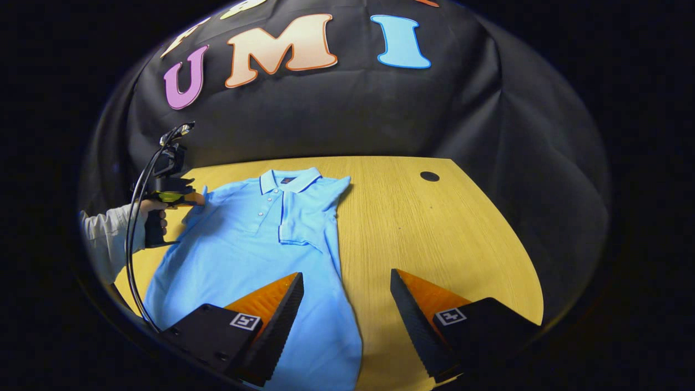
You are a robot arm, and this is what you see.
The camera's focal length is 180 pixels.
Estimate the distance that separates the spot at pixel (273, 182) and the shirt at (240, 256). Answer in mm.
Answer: I'd say 236 millimetres.
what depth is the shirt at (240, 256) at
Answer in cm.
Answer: About 23.5 centimetres from the camera.
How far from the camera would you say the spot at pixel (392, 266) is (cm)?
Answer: The camera is 22.4 centimetres from the spot at pixel (392, 266).
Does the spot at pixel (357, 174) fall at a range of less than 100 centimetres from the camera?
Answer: yes
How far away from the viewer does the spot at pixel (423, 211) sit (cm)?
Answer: Close to 32.0 centimetres.
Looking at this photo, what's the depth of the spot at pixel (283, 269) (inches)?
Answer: I'd estimate 8.7 inches.
